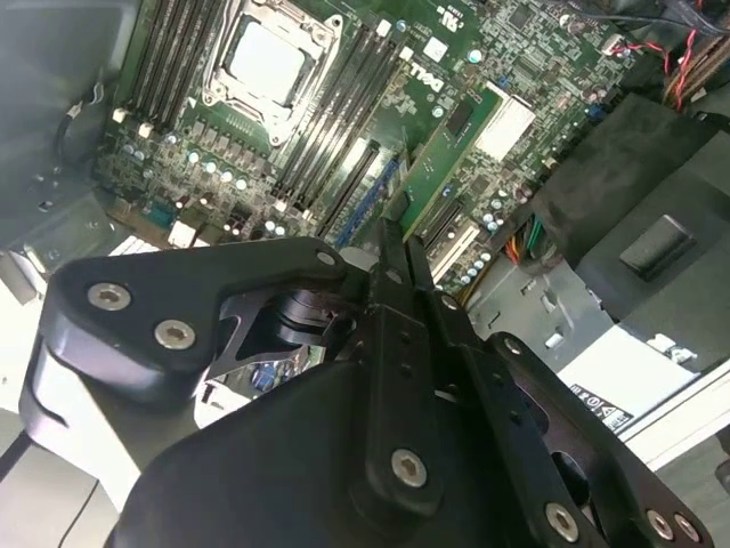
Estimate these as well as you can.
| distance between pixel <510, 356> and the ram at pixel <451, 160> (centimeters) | 7.8 |
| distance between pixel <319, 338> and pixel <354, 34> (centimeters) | 26.2 |
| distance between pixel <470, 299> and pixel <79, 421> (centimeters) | 35.7 |
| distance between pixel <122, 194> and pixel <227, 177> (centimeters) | 8.7 |
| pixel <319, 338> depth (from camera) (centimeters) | 11.6 |
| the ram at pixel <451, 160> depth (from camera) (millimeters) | 164 |
